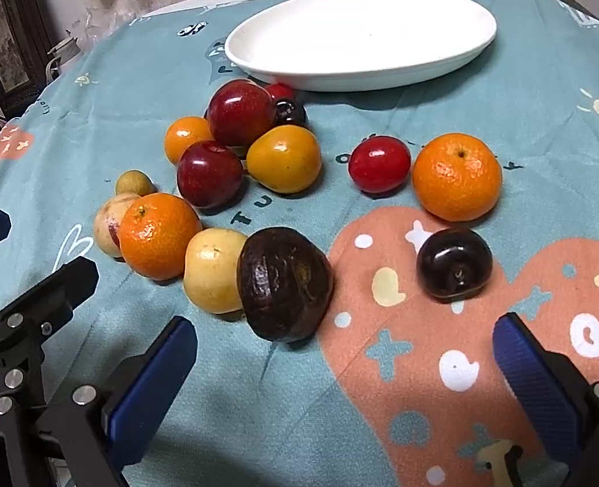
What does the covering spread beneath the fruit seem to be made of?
It seems to be made of fabric.
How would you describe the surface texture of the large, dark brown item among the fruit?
Wrinkled and shiny
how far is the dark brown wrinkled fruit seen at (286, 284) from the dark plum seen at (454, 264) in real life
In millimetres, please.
65
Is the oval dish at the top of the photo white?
Yes, the oval dish is white.
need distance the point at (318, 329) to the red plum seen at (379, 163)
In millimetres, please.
87
